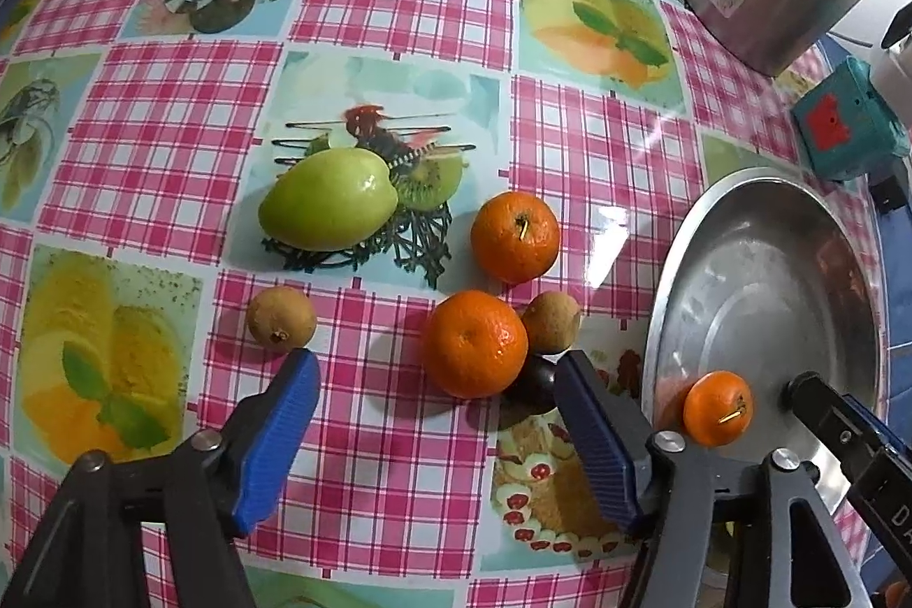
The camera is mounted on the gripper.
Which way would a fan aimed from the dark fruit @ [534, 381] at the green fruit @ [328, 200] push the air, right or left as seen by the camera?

left

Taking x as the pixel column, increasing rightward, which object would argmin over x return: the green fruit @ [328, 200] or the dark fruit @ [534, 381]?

the green fruit

